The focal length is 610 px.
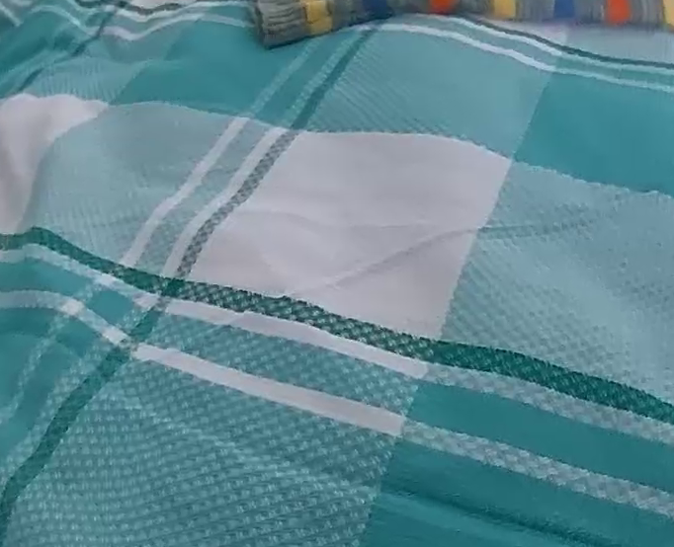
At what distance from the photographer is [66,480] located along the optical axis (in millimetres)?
132

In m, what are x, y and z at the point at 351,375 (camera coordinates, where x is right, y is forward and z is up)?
(0.003, 0.146, -0.024)

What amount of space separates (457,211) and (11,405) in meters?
0.14

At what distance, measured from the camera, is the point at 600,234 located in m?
0.17

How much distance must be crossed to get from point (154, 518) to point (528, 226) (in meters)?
0.13

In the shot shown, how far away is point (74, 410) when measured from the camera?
0.15 metres

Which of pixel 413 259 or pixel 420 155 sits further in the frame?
pixel 420 155

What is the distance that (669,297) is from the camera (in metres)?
0.15

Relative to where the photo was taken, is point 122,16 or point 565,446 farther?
point 122,16

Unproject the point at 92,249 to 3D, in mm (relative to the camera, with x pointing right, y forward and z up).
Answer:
(-81, 192, 11)

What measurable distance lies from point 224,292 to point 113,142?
0.346 feet

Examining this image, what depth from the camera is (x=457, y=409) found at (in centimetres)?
13.6

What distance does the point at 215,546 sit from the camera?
0.394 ft

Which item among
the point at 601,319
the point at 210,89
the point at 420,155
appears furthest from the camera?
the point at 210,89

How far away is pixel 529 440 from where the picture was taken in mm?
128

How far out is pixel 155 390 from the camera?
15.0 centimetres

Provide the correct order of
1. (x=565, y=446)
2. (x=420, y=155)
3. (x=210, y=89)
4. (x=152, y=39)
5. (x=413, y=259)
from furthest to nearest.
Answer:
1. (x=152, y=39)
2. (x=210, y=89)
3. (x=420, y=155)
4. (x=413, y=259)
5. (x=565, y=446)

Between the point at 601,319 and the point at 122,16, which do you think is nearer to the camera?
the point at 601,319

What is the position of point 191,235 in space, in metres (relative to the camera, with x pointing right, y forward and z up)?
(-0.046, 0.189, 0.013)

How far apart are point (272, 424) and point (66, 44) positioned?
11.11 inches

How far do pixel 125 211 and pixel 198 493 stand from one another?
0.11m

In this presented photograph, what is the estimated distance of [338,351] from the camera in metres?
0.15

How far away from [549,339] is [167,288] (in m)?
0.11
